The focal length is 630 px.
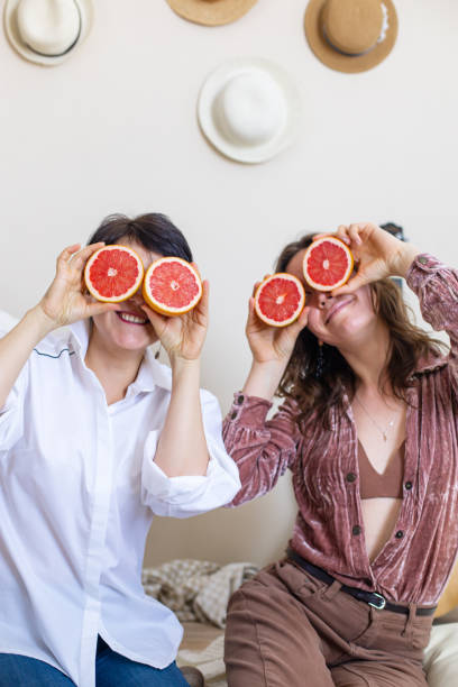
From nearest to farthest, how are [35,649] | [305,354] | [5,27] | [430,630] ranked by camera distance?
1. [35,649]
2. [430,630]
3. [305,354]
4. [5,27]

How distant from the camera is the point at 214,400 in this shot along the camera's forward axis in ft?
7.36

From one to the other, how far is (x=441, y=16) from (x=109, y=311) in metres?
2.57

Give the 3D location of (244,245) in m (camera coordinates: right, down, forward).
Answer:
(0.08, -0.51, 3.29)

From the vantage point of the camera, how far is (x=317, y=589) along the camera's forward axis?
216cm

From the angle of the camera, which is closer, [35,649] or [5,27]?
[35,649]

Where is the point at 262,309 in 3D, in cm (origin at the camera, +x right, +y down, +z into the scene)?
(13, -13, 242)

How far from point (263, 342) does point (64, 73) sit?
1.83 meters

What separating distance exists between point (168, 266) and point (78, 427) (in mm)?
580

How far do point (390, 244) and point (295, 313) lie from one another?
16.8 inches

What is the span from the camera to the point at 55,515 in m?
1.86

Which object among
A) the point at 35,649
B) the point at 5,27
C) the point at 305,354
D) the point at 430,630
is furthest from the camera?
the point at 5,27

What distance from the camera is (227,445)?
2264 mm

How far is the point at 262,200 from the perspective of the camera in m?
3.28

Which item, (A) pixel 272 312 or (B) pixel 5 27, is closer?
(A) pixel 272 312

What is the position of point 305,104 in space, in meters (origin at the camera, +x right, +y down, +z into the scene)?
(0.40, -1.25, 3.29)

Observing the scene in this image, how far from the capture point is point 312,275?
2332mm

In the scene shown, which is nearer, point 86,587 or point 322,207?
point 86,587

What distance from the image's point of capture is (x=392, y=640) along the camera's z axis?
2.07 m

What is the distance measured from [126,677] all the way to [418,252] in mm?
1683

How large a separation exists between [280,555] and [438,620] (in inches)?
35.2

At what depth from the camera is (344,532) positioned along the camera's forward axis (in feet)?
7.10

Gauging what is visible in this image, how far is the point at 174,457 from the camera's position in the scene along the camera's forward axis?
6.22 feet
